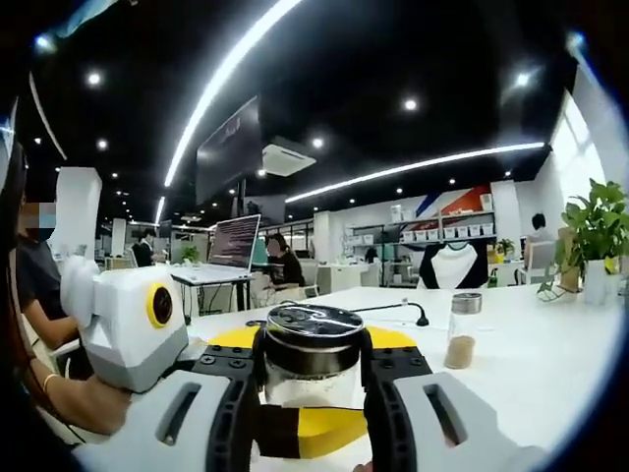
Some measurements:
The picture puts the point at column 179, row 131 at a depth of 244 cm.
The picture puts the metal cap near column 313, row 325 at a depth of 10 cm.
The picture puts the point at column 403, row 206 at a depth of 530 cm.
